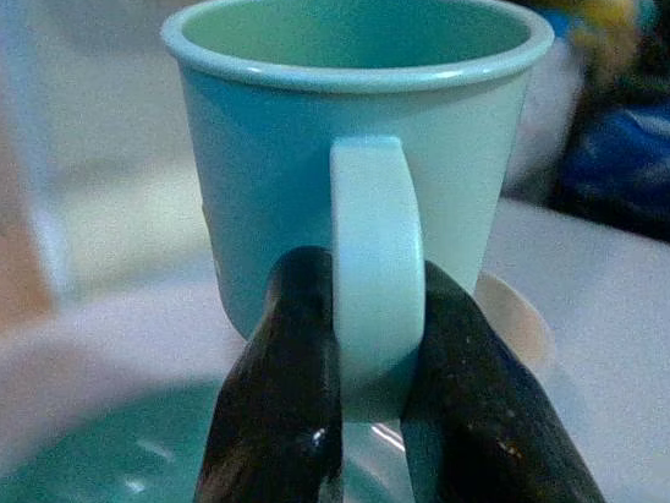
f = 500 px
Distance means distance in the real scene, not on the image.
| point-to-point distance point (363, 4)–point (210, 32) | 5 cm |
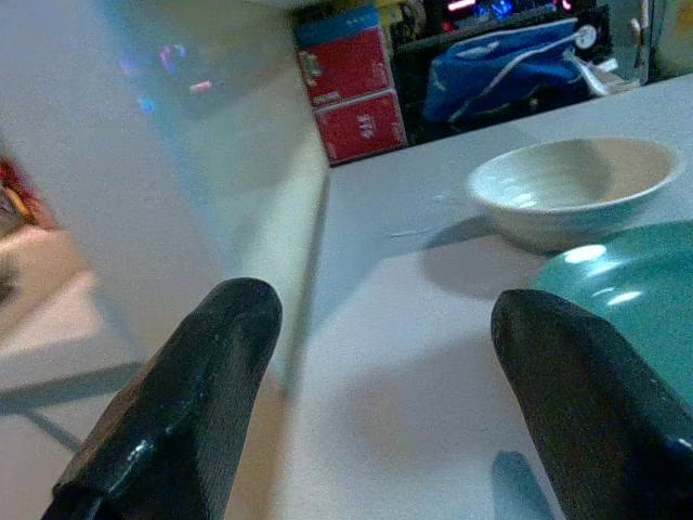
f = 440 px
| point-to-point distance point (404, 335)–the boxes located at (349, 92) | 55 cm |
